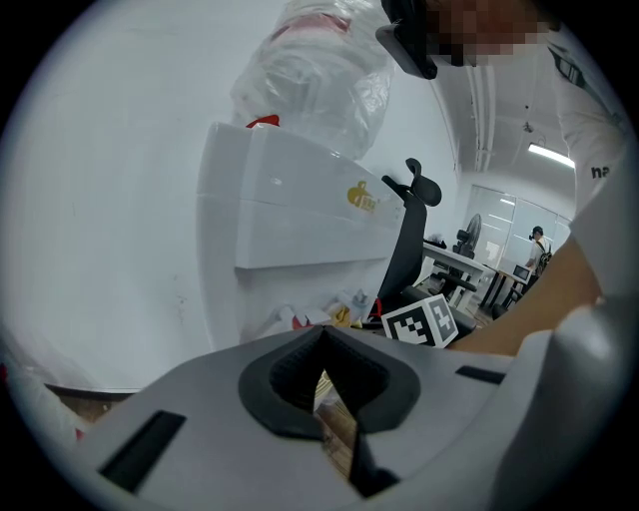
am i right that pixel column 390, row 278 is further from camera than pixel column 436, row 265
(yes/no)
Answer:
no
I want to know how far pixel column 226, row 184 is from the camera.
Answer:
73 mm
Distance of pixel column 436, row 265 relative to pixel column 426, row 198?
Answer:
507 mm
Work out how far pixel column 294, row 138 is from the camera's viewpoint.
Answer:
85 mm
How far is pixel column 226, row 184 located from pixel column 403, row 295?
Answer:
472 mm
In this picture, how far from the camera is pixel column 426, row 198?
Answer:
609 mm
